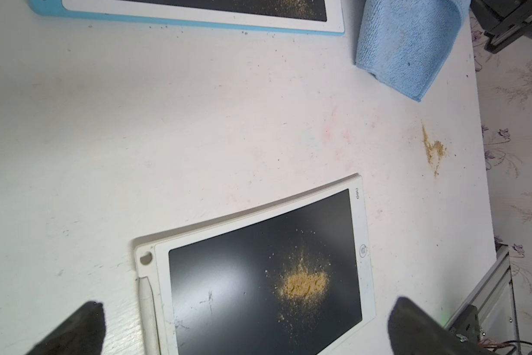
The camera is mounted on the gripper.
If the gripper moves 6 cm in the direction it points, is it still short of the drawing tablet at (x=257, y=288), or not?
Yes

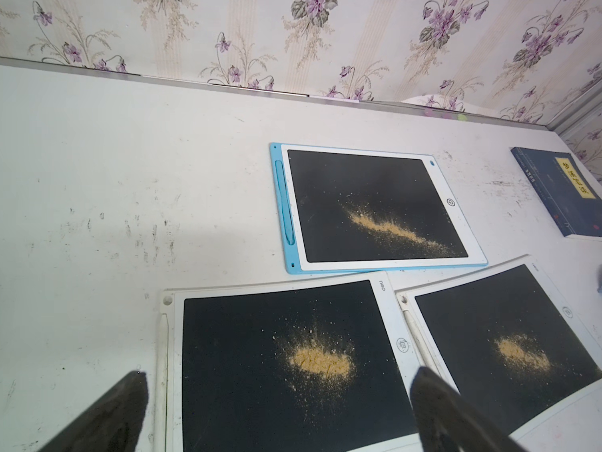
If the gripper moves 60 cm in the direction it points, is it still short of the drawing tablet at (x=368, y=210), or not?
No

